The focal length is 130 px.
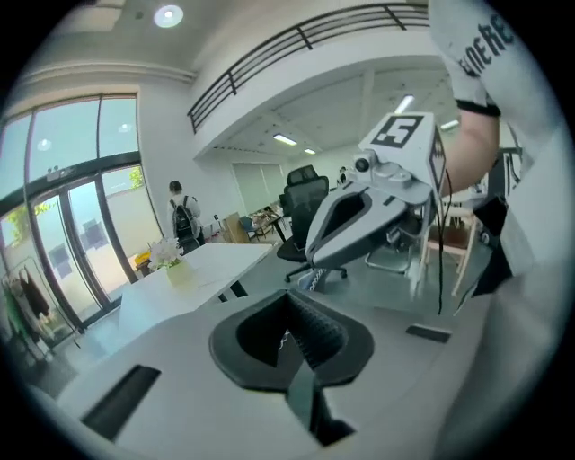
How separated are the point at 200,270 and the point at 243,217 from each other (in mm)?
3616

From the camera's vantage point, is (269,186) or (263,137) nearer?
(263,137)

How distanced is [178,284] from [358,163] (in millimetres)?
734

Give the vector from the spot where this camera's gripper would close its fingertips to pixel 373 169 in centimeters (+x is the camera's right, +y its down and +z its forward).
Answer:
(8.8, -11.7, 1.7)

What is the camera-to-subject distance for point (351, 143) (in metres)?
4.971

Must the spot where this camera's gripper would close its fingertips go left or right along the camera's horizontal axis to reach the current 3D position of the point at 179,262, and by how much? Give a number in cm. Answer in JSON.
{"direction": "left", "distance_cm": 48.3}

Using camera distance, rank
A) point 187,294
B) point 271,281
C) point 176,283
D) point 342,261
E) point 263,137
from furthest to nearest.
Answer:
point 263,137, point 271,281, point 176,283, point 187,294, point 342,261

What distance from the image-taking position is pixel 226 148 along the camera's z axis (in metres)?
3.667

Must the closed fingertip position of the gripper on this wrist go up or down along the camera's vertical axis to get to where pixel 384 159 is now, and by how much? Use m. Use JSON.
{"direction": "up", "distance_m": 0.128}

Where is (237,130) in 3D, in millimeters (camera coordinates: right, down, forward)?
(-1183, -2356, 2788)

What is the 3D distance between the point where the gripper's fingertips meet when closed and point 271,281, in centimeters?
165.8

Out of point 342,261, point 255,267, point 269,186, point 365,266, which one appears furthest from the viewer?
point 269,186

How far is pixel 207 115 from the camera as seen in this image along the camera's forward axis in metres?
2.352

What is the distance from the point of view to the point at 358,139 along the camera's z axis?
16.033 ft

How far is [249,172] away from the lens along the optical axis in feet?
15.440

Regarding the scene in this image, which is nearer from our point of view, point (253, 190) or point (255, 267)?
point (255, 267)

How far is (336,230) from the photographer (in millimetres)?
122

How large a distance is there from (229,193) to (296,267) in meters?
3.125

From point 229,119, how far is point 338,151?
15.929 ft

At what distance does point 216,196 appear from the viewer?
3406mm

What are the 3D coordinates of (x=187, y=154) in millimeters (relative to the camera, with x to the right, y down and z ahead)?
(-2394, -1749, 2617)

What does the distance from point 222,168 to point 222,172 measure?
12.1cm

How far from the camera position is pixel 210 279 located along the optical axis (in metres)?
0.475

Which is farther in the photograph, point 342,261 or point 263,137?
point 263,137

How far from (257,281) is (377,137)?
72.73 inches

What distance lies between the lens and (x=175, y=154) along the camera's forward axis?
7.745 feet

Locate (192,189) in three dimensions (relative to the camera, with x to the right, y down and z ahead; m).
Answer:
(-2.237, -0.909, 2.803)
